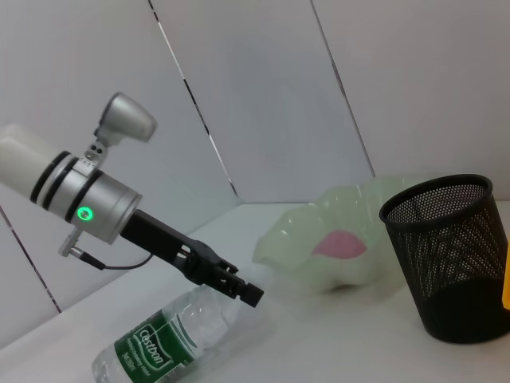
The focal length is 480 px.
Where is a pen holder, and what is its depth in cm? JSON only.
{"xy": [450, 255], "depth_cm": 34.4}
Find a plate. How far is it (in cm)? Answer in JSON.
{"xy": [279, 248], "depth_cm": 58.8}
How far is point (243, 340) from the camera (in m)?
0.498
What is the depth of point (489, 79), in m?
0.498
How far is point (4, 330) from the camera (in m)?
0.809
